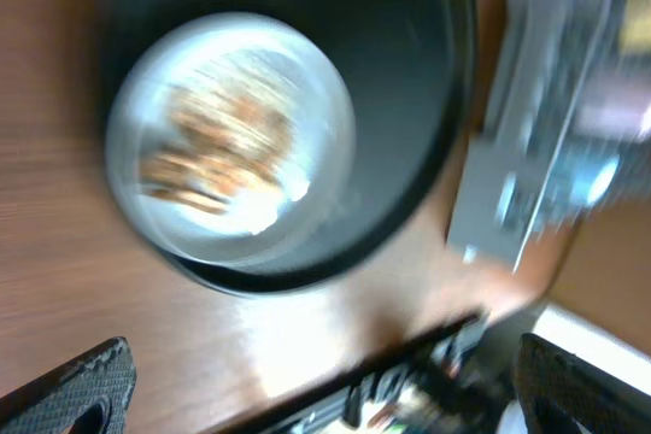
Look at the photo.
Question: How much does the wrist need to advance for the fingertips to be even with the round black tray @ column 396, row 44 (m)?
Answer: 0.32

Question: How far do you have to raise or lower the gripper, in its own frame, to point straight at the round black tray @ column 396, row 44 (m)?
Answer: up: 0.06

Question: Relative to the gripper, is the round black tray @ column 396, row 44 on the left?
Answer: No

